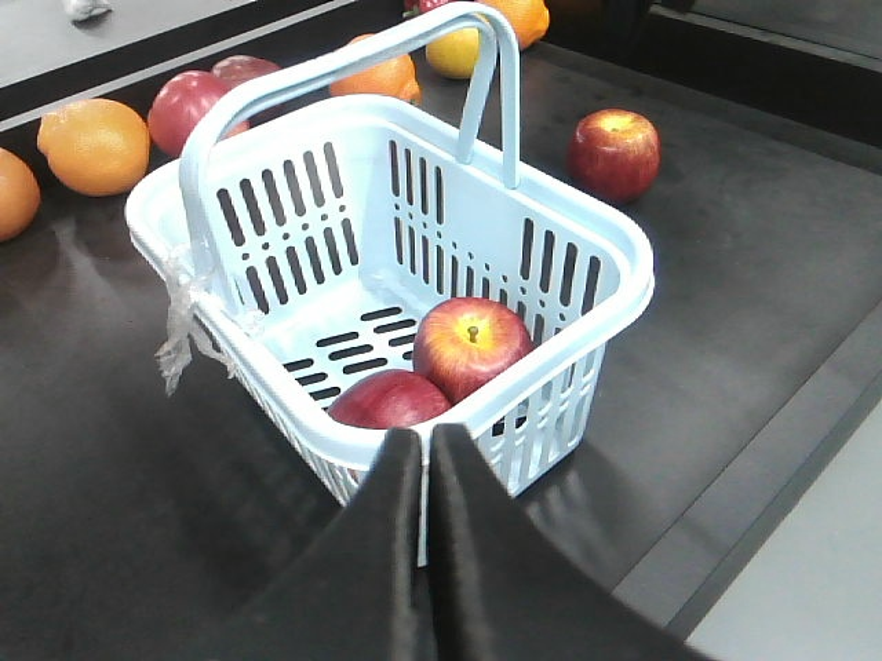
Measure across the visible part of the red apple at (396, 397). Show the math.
Physical size: about 6.2 cm
Edges: (329, 406), (441, 392)
Apparent size = sqrt((441 - 329)^2 + (406 - 392)^2) = 113 px
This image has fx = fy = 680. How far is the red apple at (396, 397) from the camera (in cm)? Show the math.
Depth = focal length * physical size / apparent size = 680 * 6.2 / 113 = 37.3 cm
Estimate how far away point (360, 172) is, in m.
0.495
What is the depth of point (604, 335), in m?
0.312
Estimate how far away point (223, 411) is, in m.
0.476
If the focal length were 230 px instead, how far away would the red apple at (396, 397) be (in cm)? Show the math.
Depth = focal length * physical size / apparent size = 230 * 6.2 / 113 = 12.6 cm
